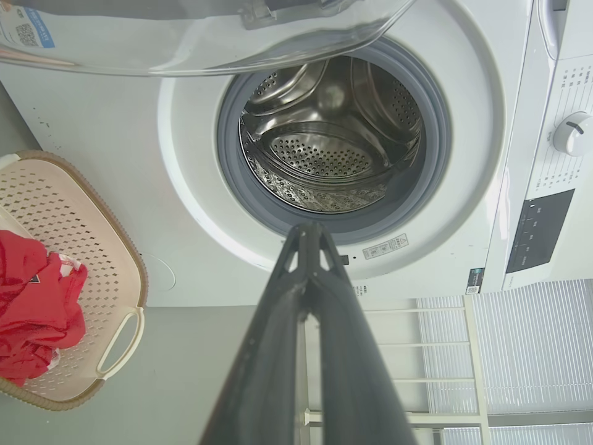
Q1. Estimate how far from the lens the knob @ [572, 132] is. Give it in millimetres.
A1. approx. 368 millimetres

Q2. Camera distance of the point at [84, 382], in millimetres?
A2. approx. 429 millimetres

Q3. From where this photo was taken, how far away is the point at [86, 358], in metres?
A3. approx. 0.464 metres

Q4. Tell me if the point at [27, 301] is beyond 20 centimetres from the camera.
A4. yep

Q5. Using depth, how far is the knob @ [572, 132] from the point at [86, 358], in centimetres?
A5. approx. 76.2 centimetres

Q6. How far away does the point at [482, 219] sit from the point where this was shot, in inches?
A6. approx. 18.4 inches

